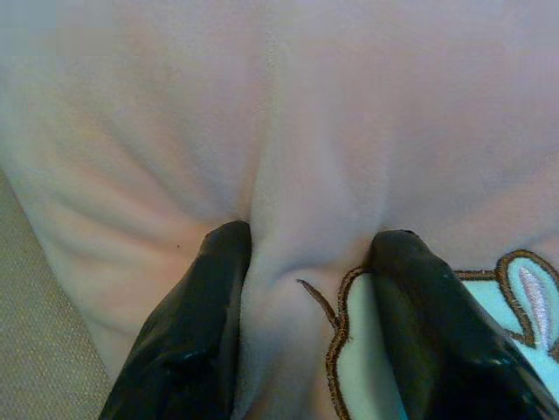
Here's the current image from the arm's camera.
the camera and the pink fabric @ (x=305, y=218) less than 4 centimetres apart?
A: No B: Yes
A
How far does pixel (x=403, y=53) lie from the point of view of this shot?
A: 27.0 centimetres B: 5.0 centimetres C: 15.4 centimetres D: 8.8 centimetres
D
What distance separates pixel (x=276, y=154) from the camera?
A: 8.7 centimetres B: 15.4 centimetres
A
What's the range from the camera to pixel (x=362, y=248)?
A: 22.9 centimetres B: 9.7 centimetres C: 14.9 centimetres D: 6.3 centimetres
B
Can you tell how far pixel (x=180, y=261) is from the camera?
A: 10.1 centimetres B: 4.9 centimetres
A
